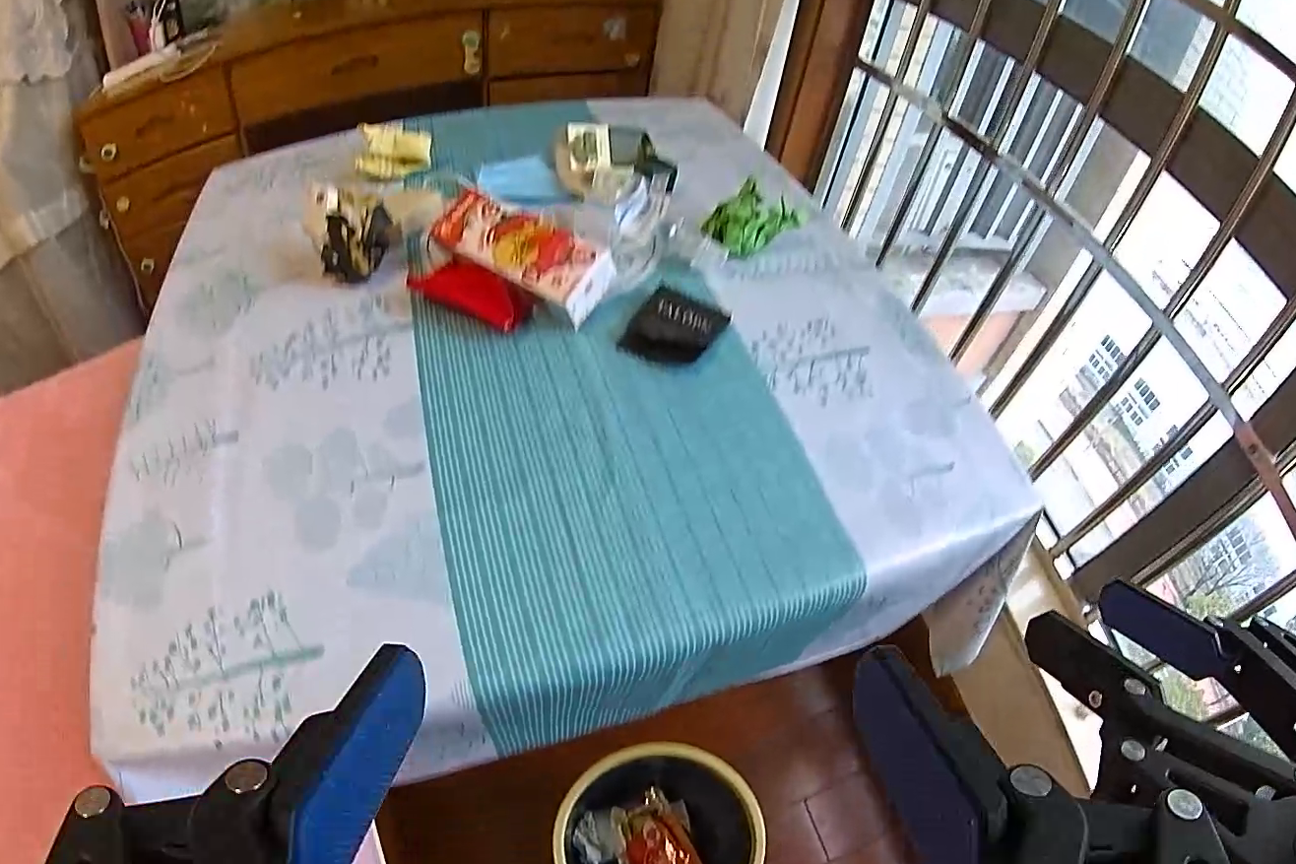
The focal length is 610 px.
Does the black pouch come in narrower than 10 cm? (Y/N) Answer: Y
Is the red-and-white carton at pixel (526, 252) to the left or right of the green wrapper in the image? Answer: left
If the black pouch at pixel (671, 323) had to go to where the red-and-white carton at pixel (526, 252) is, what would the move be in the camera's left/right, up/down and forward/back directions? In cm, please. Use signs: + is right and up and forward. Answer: -10.0, 4.6, -2.5
